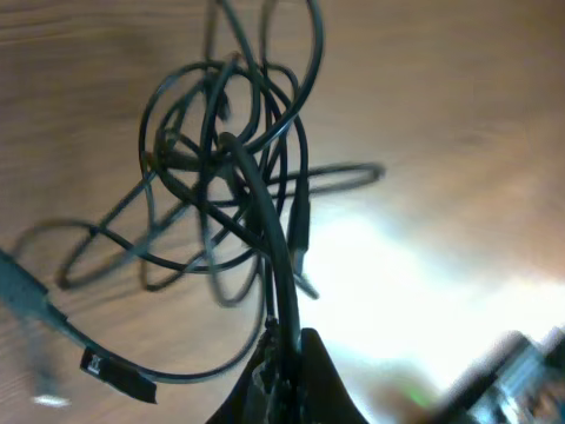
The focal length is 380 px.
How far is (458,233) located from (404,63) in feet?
0.68

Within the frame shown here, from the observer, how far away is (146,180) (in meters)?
0.25

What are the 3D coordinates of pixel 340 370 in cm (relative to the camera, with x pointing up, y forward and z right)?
(-15.4, 36.8, 5.7)

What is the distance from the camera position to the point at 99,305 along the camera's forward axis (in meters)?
0.25

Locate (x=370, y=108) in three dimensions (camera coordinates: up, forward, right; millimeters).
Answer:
(94, 345, 80)

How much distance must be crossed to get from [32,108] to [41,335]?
0.435ft

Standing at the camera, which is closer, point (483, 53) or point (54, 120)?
point (54, 120)

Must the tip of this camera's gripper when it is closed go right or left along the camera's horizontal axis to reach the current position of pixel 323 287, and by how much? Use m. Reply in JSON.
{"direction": "right", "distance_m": 0.034}

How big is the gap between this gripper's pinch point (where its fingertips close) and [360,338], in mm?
306

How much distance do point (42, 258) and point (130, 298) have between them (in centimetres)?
5.7

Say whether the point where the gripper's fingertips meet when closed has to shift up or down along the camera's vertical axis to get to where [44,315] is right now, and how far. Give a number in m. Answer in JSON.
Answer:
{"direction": "down", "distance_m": 0.028}

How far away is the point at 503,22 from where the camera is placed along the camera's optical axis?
436 mm

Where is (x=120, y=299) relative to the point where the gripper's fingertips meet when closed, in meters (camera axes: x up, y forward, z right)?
(-0.024, 0.159, -0.109)

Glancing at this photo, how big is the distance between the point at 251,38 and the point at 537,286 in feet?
1.83

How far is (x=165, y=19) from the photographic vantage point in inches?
9.71

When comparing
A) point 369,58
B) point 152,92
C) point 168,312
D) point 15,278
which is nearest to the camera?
point 15,278

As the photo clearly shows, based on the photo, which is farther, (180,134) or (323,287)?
(323,287)

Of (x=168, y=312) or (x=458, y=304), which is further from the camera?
(x=458, y=304)

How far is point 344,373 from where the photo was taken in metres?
0.37

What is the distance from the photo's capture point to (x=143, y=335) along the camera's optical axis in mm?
265

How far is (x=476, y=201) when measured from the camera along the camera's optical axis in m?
0.45

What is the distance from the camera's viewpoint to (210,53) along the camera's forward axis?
10.39 inches

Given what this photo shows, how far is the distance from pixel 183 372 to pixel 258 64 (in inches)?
9.23

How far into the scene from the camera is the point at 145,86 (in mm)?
245

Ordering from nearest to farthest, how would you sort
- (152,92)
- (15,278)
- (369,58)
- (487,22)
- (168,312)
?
(15,278), (152,92), (168,312), (369,58), (487,22)

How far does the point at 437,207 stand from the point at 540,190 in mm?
236

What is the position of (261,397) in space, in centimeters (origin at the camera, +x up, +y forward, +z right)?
(-3.0, 6.2, -0.3)
